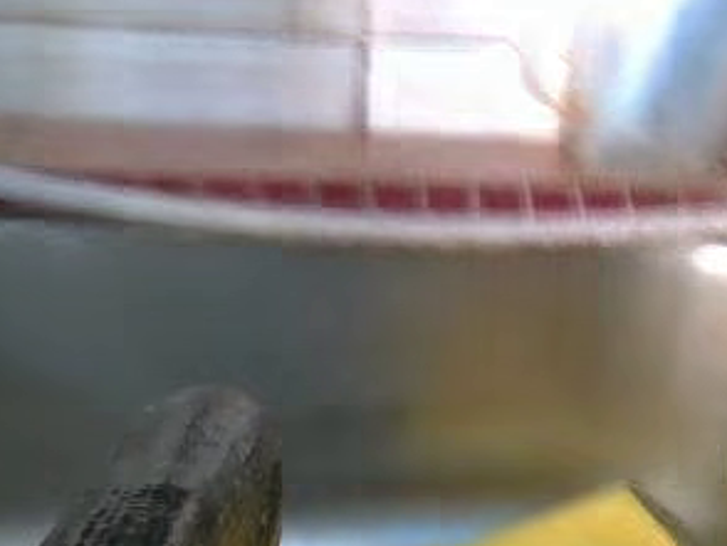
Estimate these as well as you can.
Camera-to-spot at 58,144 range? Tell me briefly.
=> I'd say 38.0 centimeters.
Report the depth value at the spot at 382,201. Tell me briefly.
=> About 35.4 centimeters from the camera.
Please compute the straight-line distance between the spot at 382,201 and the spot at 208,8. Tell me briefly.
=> Somewhere around 11.1 centimeters.
